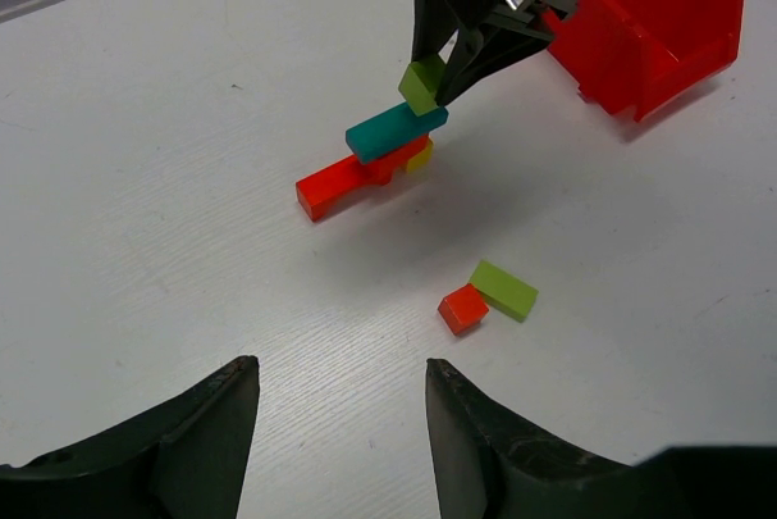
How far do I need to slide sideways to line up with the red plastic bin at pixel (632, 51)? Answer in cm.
For the red plastic bin at pixel (632, 51): 21.9 centimetres to the right.

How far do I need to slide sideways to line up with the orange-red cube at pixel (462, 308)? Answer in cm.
For the orange-red cube at pixel (462, 308): 8.0 centimetres to the right.

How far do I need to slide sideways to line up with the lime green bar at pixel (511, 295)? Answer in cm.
For the lime green bar at pixel (511, 295): 12.0 centimetres to the right.

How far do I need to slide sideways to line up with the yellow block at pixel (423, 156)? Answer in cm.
For the yellow block at pixel (423, 156): 5.7 centimetres to the right.

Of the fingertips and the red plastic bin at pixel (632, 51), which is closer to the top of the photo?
The red plastic bin at pixel (632, 51) is closer to the top edge than the fingertips.

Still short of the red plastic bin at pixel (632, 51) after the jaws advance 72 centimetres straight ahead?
No.

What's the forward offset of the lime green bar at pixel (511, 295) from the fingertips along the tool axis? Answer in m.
0.169 metres or so.

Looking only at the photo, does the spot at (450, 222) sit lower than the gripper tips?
No.

